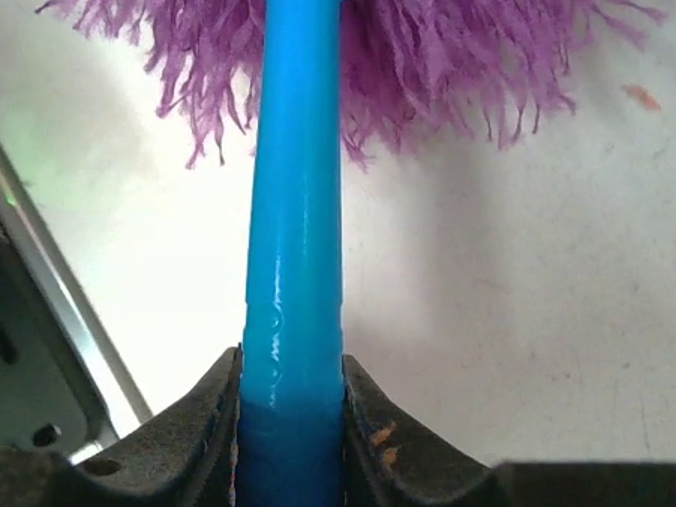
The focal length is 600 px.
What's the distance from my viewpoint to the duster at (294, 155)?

12.0 centimetres

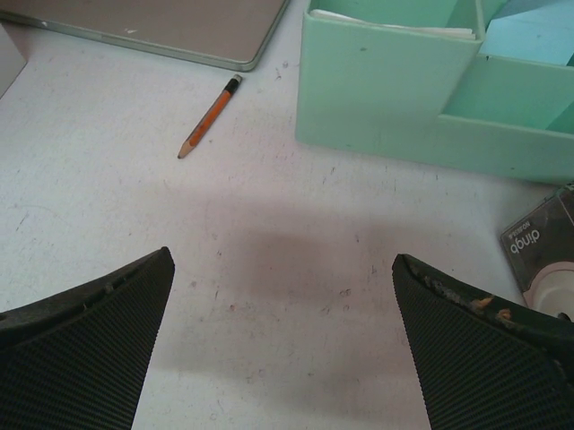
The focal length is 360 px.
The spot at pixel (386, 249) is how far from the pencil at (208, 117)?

14.9 centimetres

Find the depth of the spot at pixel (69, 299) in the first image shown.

19.7 centimetres

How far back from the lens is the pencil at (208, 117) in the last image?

24.7 centimetres

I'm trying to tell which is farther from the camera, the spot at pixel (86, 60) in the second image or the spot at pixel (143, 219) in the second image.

the spot at pixel (86, 60) in the second image

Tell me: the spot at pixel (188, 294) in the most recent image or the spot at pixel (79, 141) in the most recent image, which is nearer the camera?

the spot at pixel (188, 294) in the most recent image

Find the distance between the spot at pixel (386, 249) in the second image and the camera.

20.9 centimetres

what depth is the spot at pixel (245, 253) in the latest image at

20.5 centimetres

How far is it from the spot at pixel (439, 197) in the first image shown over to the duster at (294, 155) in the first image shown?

7.0 centimetres

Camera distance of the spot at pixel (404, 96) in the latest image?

19.1 centimetres

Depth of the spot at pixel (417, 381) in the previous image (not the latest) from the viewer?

17.8 centimetres

